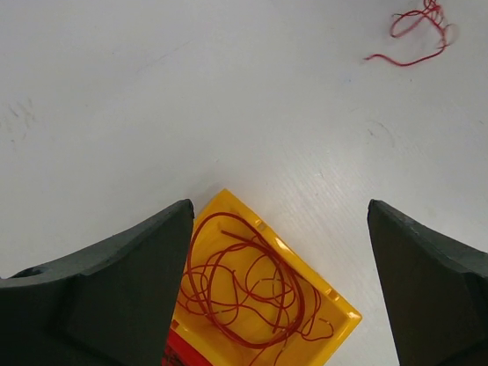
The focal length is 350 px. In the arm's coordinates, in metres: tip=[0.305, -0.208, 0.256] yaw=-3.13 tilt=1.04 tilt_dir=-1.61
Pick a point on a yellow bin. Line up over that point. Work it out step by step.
Yellow bin: at (303, 356)
Going straight down, the gripper lands at: (265, 216)
Gap right in the picture ≈ 0.035 m
Gap up in the picture ≈ -0.129 m
Picture right, in the arm's axes = (cos(yaw), sin(yaw)) = (cos(-3.13), sin(-3.13)) = (-1.000, -0.012)
Picture up, in the arm's axes = (-sin(yaw), cos(yaw)) = (0.012, -1.000)
Move = gap right * picture right + gap up * picture up = 0.035 * (-1.000, -0.012) + (-0.129) * (0.012, -1.000) = (-0.037, 0.129) m
Goal = tip + move = (0.305, -0.208) + (-0.037, 0.129) = (0.268, -0.079) m
Distance to move = sqrt((-0.037)^2 + 0.129^2) = 0.134 m
Lined up to begin with (within 0.02 m)? 0.134 >= 0.02, so no
